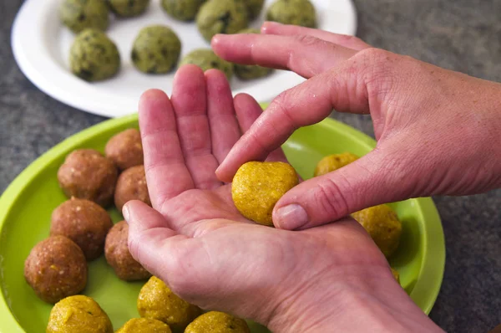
Width-wise, the yellow dough ball at (x=261, y=188) comes in at 3.1 centimetres.
The estimated length of the green dough ball at (x=208, y=61) is 3.2 centimetres.
The real-world distance between the green dough ball at (x=208, y=61) and the yellow dough ball at (x=261, y=188) is approximately 18.3 centimetres.
To grasp the brown dough ball at (x=56, y=268), the gripper must open about 3.3 centimetres.
Between the brown dough ball at (x=56, y=268) and the green dough ball at (x=208, y=61), the nearer to the camera turns out to be the brown dough ball.
